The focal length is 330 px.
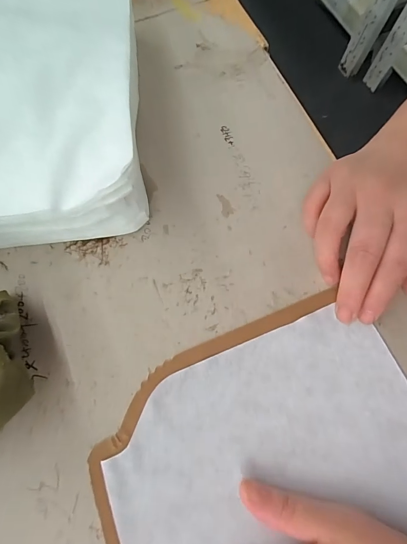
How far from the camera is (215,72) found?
31.1cm

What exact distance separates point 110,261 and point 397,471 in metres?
0.241

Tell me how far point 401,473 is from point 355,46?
1467mm

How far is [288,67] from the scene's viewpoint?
4.771ft

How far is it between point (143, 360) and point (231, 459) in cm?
8.6

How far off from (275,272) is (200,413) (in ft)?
0.375

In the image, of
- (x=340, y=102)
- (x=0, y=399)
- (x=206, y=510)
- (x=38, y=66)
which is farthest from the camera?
(x=340, y=102)

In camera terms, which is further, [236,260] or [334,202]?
[236,260]

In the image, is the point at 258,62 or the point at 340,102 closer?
the point at 258,62

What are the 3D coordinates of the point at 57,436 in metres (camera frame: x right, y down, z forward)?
(-0.097, 0.108, 0.223)

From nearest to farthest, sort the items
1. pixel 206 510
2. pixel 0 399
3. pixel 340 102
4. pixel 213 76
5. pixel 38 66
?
pixel 0 399 < pixel 206 510 < pixel 38 66 < pixel 213 76 < pixel 340 102

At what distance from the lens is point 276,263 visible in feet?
0.854

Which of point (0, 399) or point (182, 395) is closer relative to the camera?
point (0, 399)

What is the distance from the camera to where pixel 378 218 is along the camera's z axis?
0.724ft

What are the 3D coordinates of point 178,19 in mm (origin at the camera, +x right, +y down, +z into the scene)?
(-26, -263, 325)

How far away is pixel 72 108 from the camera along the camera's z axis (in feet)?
0.769

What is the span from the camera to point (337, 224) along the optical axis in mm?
227

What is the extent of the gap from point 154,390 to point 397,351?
173 mm

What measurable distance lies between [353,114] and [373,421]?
1397 millimetres

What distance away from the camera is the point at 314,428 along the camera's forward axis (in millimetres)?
228

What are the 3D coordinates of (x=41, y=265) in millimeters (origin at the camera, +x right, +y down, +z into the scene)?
(-129, -6, 257)

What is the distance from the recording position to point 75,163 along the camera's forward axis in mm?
221

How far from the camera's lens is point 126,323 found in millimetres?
245
